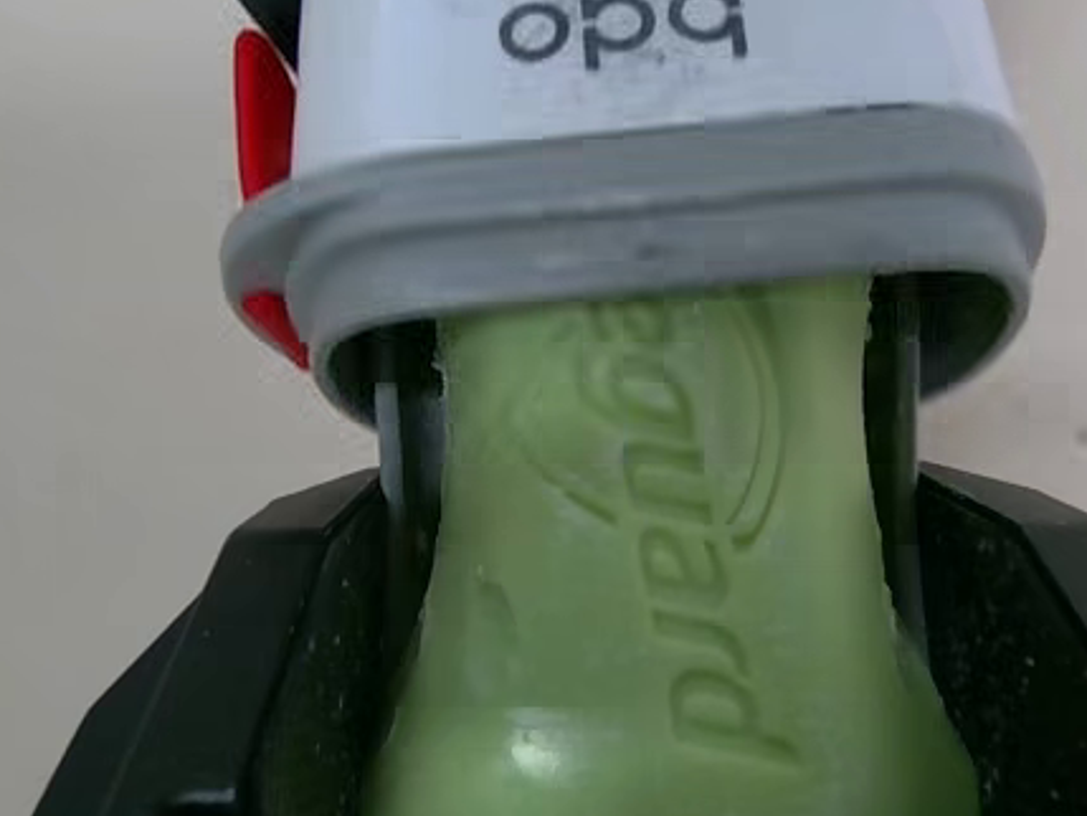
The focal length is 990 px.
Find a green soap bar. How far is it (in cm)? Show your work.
Location: (675, 779)
Edge pixels: (407, 682), (901, 636)
Size in the image = sqrt((901 - 407)^2 + (682 - 636)^2) = 496 px
Real size ≈ 3.8 cm
Distance = focal length * real size / size in the image = 990 * 3.8 / 496 = 7.6 cm
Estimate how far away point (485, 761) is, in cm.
7.2
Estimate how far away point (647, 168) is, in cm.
7.1
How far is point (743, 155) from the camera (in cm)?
7.0
